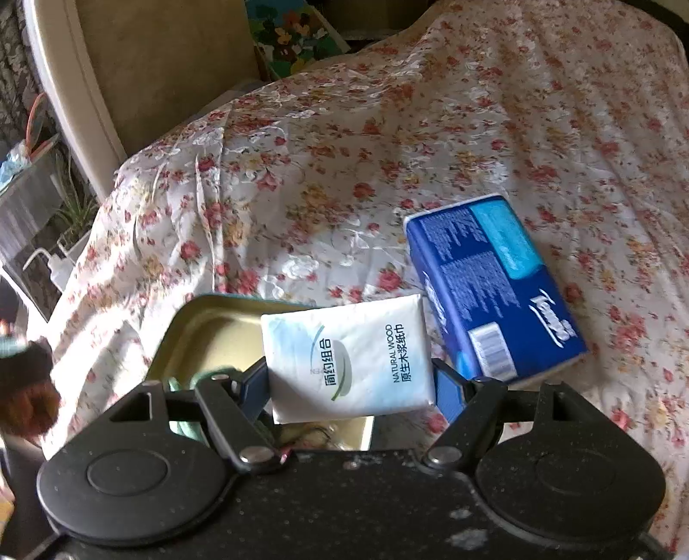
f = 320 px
**Question:** Tell me how far it is between the floral sheet at pixel x=553, y=106 and the white tissue pack at pixel x=355, y=360. Report lengths in m.
**Answer:** Approximately 0.581 m

**Question:** what is distance of the white tissue pack at pixel x=355, y=360 to the camera
Report lengths in m.
**Answer:** Approximately 0.118 m

**Question:** Which is closer: the floral sheet, the blue tissue pack at pixel x=506, y=323?
**Answer:** The blue tissue pack

**Question:** Please check if the white tissue pack at pixel x=355, y=360's width goes beyond 0.08 m.
**Answer:** No

